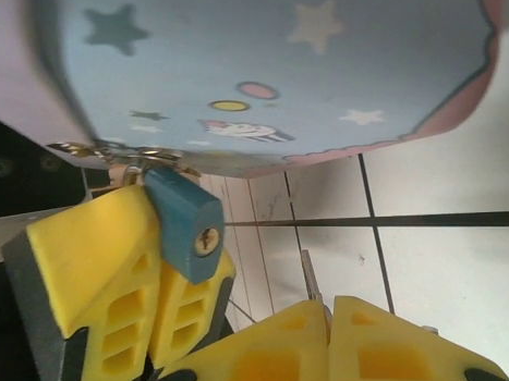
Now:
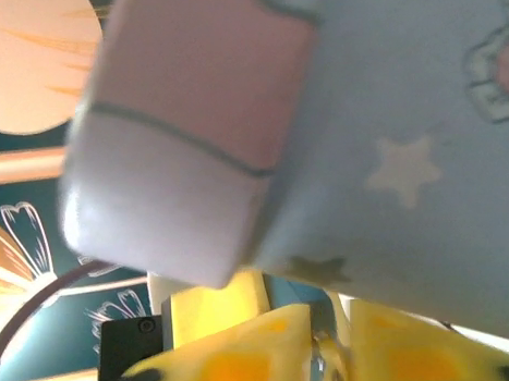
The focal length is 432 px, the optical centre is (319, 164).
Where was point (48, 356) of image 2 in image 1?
out of view
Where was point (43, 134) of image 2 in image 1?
out of view
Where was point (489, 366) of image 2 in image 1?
on the gripper
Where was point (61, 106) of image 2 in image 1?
out of view
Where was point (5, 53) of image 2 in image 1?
out of view
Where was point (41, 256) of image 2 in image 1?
out of view
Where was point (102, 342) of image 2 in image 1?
out of view
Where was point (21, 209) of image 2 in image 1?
out of view
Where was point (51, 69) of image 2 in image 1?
out of view
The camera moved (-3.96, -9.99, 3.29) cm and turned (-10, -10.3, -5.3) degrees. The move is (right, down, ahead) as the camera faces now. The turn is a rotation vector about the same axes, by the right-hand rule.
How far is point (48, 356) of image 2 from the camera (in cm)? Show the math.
In image 1: out of view, so can't triangulate
Depth: about 65.4 cm
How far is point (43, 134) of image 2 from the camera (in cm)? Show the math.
In image 1: out of view, so can't triangulate
Depth: about 62.8 cm
